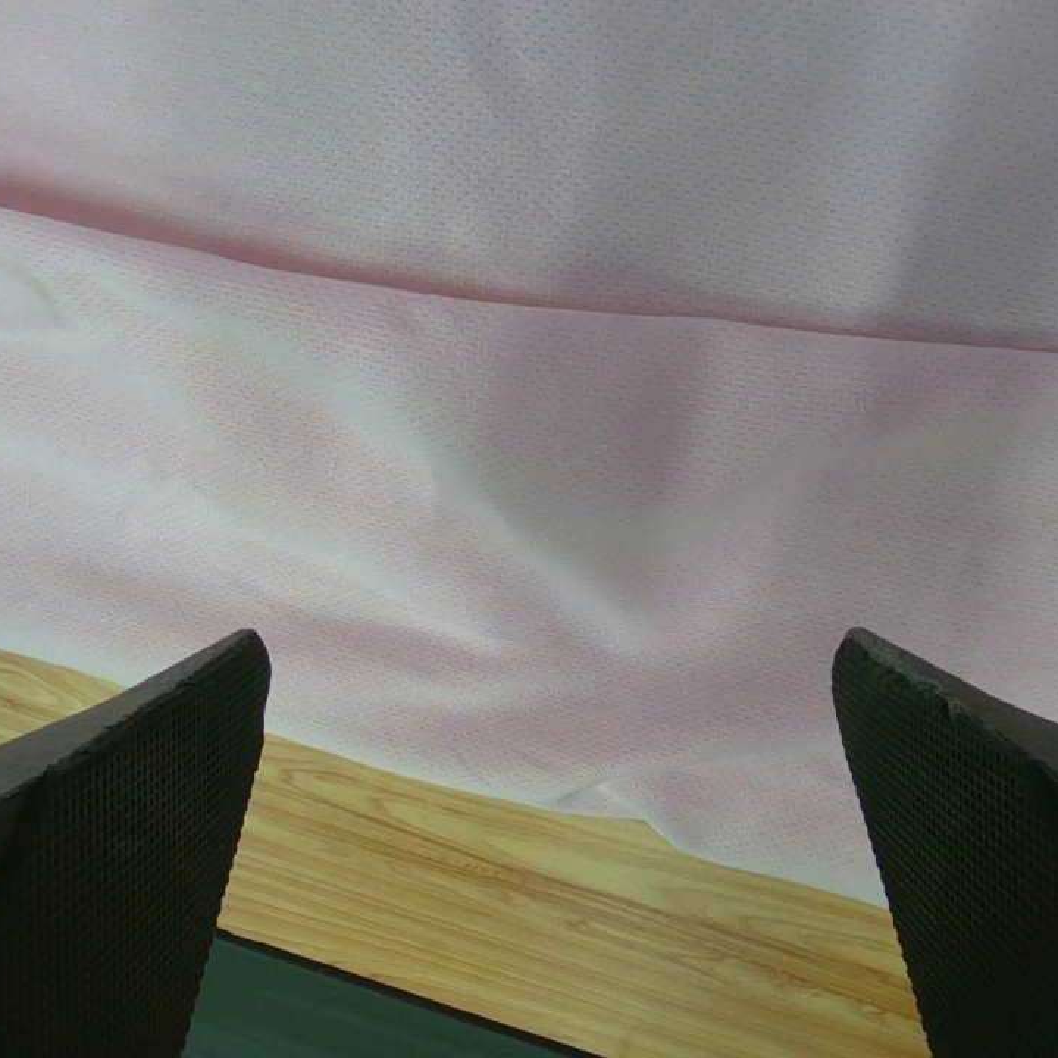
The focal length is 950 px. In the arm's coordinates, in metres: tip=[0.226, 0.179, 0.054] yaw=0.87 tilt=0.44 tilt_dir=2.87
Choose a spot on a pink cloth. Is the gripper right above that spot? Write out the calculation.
Pink cloth: at (177, 335)
Where the gripper would land: (600, 513)
Gap right in the image ≈ -0.084 m
Gap up in the image ≈ 0.033 m
Image right, in the arm's axes = (cos(yaw), sin(yaw)) = (cos(0.87), sin(0.87)) = (0.645, 0.764)
Image up, in the arm's axes = (-sin(yaw), cos(yaw)) = (-0.764, 0.645)
Move = gap right · image right + gap up · image up = -0.084 · (0.645, 0.764) + 0.033 · (-0.764, 0.645) = (-0.079, -0.043) m
Target = tip + move = (0.226, 0.179) + (-0.079, -0.043) = (0.147, 0.136) m
Distance to move = √((-0.079)² + (-0.043)²) = 0.090 m
Lined up (within 0.02 m)? 0.090 ≥ 0.02, so no
